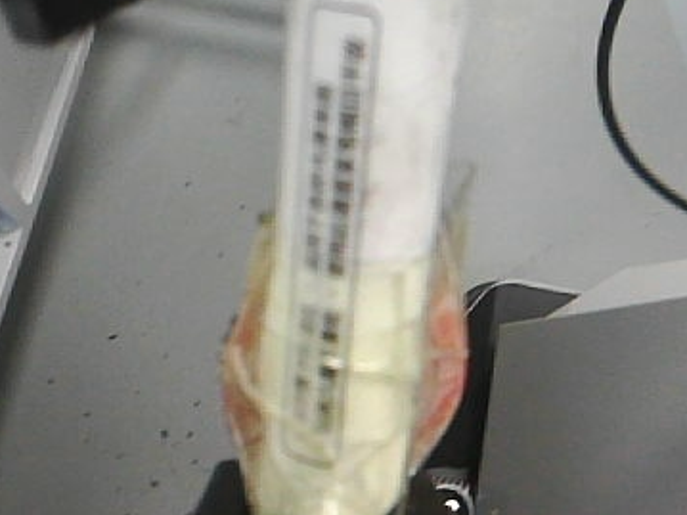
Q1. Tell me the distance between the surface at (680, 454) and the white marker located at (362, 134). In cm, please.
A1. 56.6

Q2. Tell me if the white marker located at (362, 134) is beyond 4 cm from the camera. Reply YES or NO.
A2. YES

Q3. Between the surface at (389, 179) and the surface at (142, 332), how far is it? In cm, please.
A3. 103.5

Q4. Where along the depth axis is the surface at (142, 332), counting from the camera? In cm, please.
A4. 108.1

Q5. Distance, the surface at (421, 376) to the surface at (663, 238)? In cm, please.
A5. 112.7

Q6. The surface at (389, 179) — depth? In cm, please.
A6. 7.8

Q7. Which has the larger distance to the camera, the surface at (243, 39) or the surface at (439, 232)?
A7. surface at (243, 39)

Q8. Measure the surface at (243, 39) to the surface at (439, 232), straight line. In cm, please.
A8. 115.2

